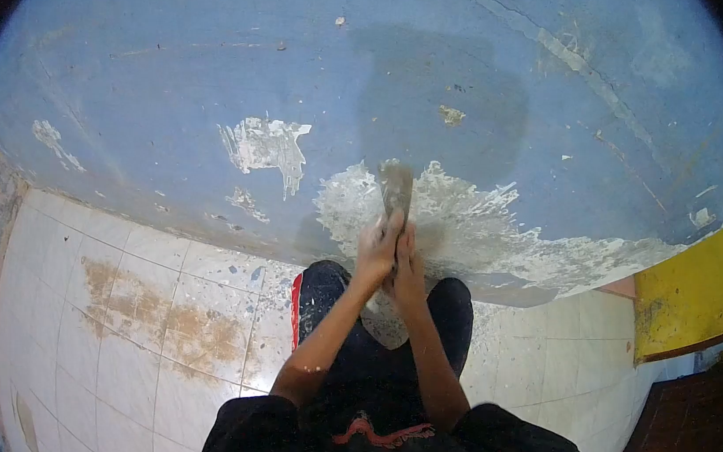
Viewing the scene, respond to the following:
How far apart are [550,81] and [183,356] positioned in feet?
3.503

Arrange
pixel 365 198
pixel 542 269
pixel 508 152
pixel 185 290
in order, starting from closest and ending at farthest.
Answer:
pixel 508 152 < pixel 365 198 < pixel 542 269 < pixel 185 290

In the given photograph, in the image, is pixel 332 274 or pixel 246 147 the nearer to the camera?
pixel 246 147

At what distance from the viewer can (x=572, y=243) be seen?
450mm

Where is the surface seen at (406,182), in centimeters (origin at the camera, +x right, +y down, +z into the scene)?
(6.2, -6.0, 37.1)

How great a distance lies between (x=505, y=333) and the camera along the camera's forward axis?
3.060ft

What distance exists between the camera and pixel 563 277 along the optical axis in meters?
0.621

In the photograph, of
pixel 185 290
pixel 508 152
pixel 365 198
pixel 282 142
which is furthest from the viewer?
pixel 185 290

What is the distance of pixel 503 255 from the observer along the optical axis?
0.568 m

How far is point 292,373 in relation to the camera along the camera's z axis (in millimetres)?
381

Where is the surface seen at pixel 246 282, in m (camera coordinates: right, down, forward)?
(-0.378, 0.182, 0.820)

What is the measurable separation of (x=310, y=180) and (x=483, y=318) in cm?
86.8

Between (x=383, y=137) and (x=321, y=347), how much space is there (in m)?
0.316

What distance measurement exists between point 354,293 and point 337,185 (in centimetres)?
17.3

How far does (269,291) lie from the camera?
0.827 metres

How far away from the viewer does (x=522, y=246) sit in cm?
50.6

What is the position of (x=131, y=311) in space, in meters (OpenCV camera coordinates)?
(-0.828, 0.288, 0.672)

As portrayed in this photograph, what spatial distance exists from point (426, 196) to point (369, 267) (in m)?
0.145

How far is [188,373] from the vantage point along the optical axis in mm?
650

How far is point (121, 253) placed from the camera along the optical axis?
2.453 ft

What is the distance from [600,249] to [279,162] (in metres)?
0.693

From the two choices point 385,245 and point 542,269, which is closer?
point 385,245

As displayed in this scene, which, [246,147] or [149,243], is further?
[149,243]
